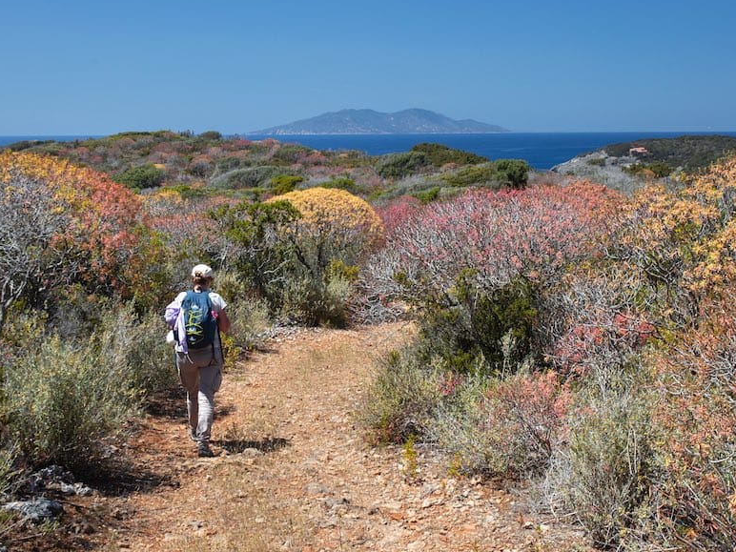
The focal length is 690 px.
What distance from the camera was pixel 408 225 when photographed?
11196 mm

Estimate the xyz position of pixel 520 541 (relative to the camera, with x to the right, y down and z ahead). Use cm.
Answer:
(99, 172, 451)

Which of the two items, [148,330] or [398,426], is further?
[148,330]

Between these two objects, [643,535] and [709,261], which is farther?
[709,261]

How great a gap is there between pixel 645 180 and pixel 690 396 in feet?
53.8

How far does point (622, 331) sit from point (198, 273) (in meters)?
3.64

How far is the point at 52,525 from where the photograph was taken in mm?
4319

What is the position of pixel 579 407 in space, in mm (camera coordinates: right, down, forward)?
(1552, 969, 5136)

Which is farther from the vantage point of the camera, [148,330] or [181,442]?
[148,330]

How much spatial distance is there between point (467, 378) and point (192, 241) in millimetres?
6678

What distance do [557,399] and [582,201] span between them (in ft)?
16.2

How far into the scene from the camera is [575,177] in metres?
23.4

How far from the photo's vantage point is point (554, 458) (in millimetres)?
4978

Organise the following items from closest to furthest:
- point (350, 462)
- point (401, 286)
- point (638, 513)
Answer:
1. point (638, 513)
2. point (350, 462)
3. point (401, 286)

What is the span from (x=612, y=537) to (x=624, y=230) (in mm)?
4165

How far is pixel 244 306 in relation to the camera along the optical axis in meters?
10.6

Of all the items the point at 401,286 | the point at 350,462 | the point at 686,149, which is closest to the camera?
the point at 350,462

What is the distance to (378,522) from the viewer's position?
5062 mm

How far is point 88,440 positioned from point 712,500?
440 centimetres

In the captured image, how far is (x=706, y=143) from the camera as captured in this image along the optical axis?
4826cm

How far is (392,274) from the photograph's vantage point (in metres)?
9.87

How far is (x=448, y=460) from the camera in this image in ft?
18.9

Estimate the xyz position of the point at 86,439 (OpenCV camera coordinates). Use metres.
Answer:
(-2.24, 1.29, 5.42)
